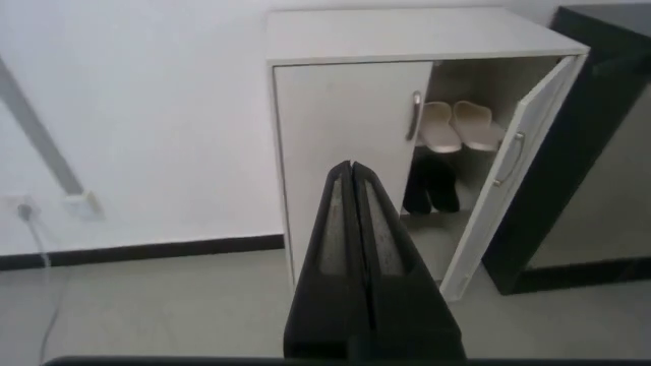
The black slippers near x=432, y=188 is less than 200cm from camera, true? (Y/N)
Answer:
Y
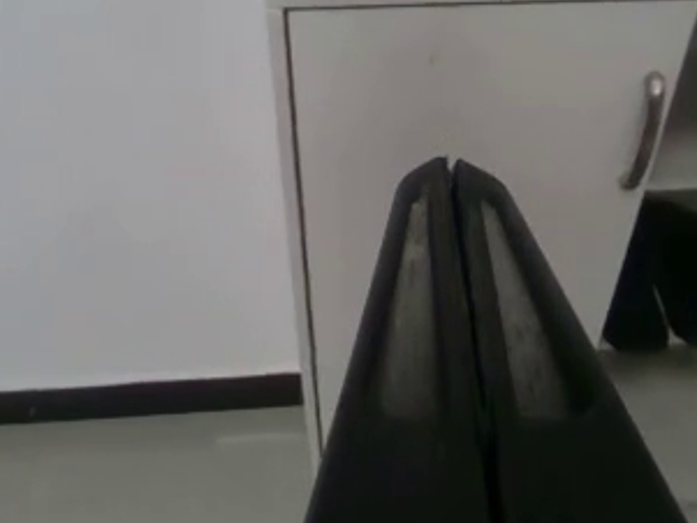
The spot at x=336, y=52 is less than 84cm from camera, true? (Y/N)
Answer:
Y
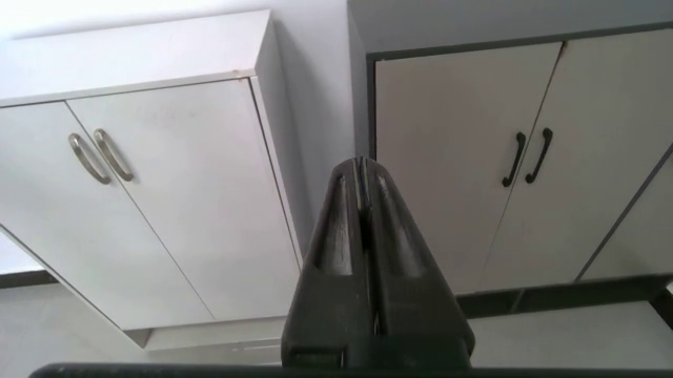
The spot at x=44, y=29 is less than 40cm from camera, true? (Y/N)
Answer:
N
